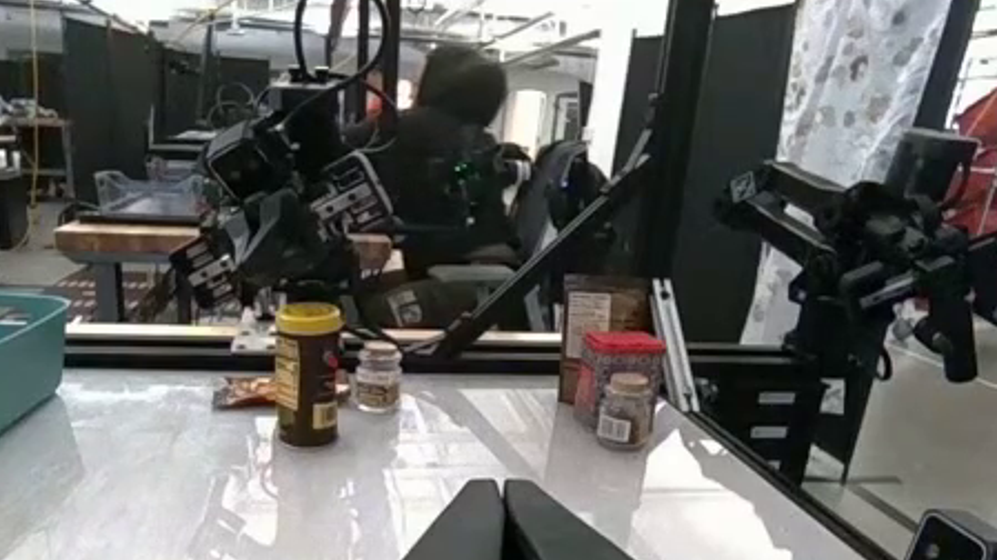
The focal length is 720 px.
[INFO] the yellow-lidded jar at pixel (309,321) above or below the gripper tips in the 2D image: Above
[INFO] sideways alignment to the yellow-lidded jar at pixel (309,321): Left by 11 cm
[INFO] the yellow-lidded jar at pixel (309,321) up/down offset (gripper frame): Down by 8 cm
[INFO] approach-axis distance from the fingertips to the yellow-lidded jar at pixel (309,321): 42 cm
